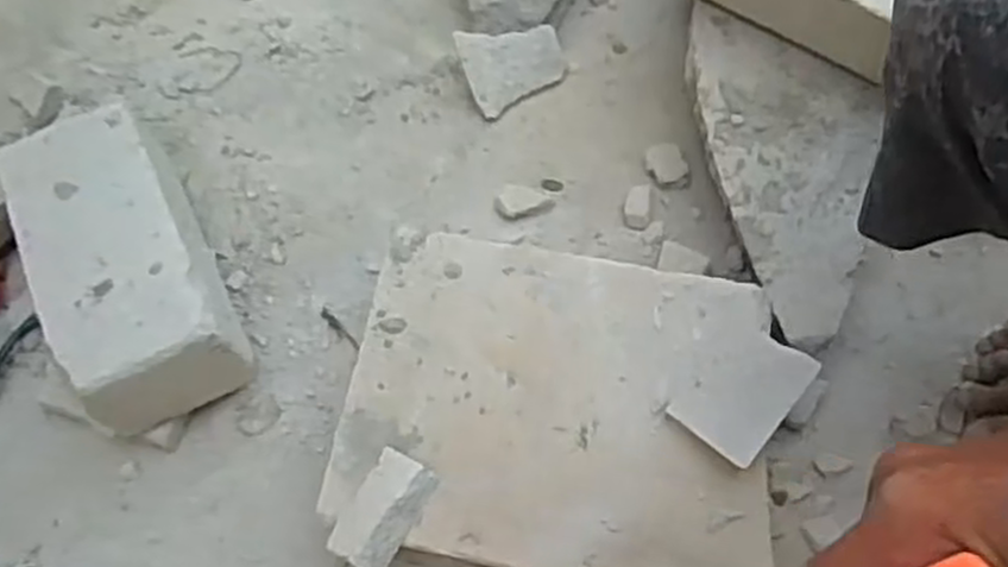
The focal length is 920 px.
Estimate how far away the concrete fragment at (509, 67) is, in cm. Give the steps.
Endpoints: (465, 79), (560, 45)
Physical size ≈ 7.6 cm
Size in pixels = √((560 - 465)² + (79 - 45)²) = 101 px
Distance = focal length × physical size / size in pixels = 920 × 7.6 / 101 = 69.2 cm
